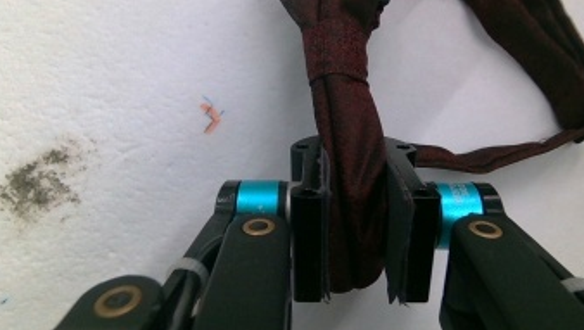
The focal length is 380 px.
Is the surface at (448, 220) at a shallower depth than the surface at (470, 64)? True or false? true
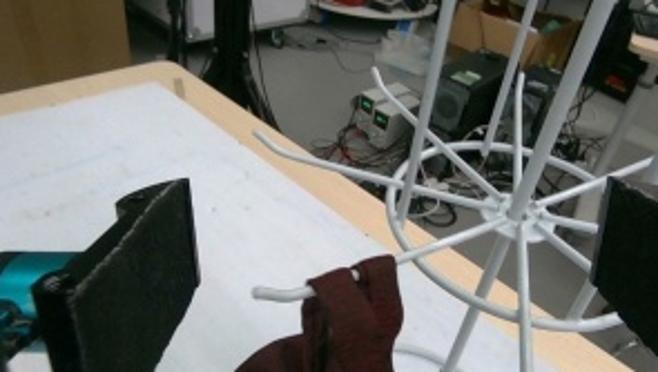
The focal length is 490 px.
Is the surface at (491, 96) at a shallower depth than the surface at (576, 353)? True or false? false
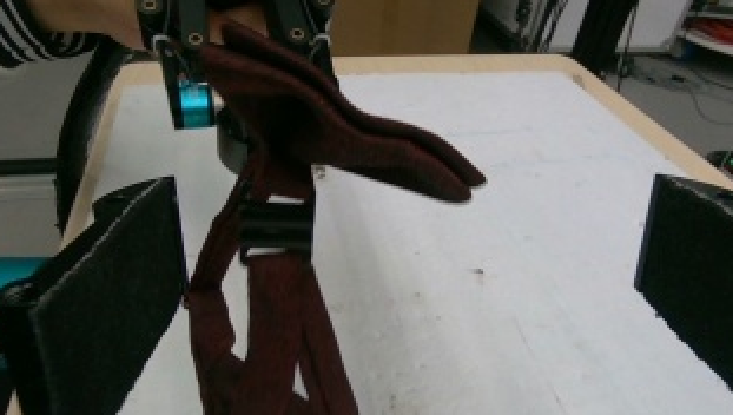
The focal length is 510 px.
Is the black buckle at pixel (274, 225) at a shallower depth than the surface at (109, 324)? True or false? false
